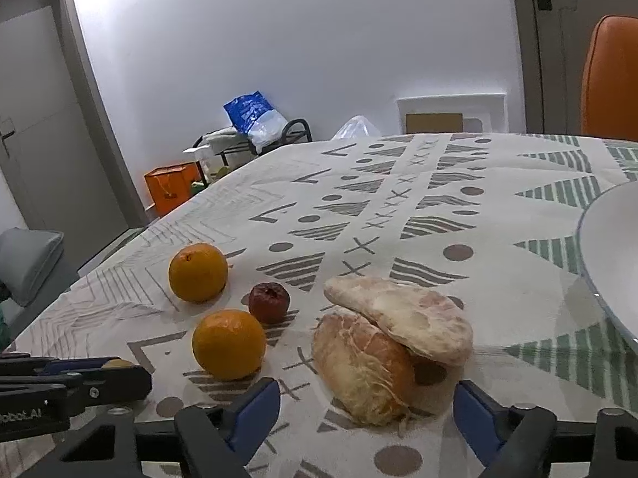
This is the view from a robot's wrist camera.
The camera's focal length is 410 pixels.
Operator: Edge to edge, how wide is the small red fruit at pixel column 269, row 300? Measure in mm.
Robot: 24 mm
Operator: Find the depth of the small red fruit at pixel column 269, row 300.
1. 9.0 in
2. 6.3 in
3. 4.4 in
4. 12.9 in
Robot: 1
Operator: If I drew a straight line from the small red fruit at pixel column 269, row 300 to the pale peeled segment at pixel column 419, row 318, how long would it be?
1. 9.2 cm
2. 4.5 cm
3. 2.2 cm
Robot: 1
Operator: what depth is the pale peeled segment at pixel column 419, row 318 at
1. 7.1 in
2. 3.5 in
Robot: 1
